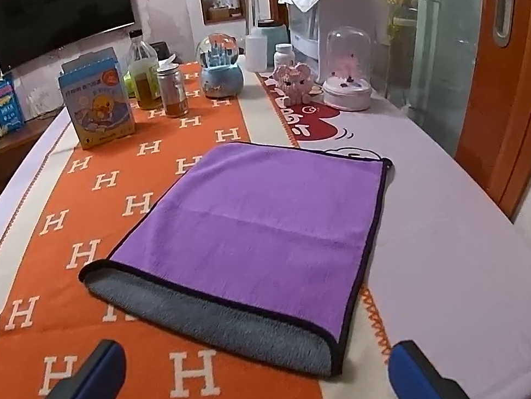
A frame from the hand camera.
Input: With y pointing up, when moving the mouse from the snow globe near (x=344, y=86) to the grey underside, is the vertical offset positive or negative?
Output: negative
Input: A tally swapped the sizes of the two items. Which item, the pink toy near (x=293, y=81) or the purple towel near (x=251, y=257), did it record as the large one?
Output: the pink toy
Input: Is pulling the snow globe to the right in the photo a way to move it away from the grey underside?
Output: yes
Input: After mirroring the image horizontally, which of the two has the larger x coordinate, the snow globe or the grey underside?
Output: the grey underside
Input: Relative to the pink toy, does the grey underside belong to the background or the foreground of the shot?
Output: the foreground
